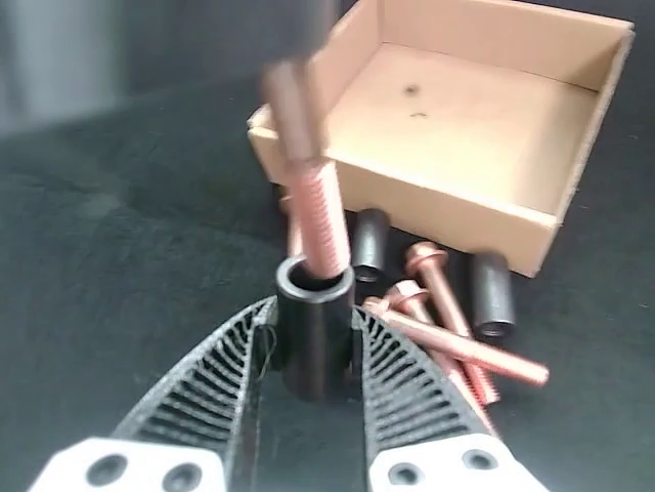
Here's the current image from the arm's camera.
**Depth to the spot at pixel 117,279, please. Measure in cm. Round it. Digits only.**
26

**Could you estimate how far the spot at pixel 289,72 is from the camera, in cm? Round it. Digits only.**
9

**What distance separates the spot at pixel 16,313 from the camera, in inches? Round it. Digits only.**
10

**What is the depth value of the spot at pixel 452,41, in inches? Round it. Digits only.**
12

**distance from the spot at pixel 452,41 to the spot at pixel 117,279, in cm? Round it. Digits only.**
26

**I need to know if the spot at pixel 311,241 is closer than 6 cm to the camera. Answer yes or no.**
no

